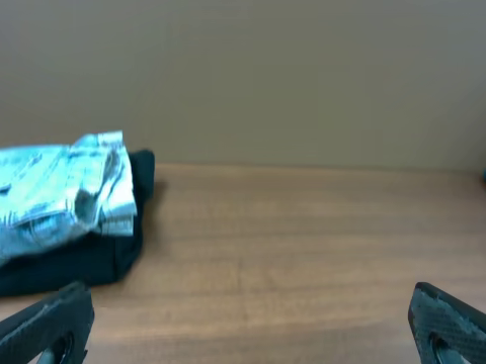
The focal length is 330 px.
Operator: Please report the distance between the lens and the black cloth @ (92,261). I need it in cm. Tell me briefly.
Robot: 32.7 cm from the camera.
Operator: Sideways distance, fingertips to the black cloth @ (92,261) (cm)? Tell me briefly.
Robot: About 16.1 cm to the left, I think.
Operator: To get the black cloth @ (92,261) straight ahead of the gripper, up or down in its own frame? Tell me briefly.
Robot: Go down.
